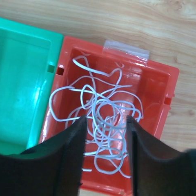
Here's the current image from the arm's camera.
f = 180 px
Which way should the end effector shift to line up with the red bin near (155, 96), left or right?
a. left b. right

b.

State the lateral offset of the green bin near (4, 81) with respect to the gripper tips.
a. left 14.6 cm b. right 14.6 cm

a.

If the hand keeps moving straight where it points, how far until the fingertips are level with the green bin near (4, 81)?
a. 9.0 cm b. 17.2 cm

a.

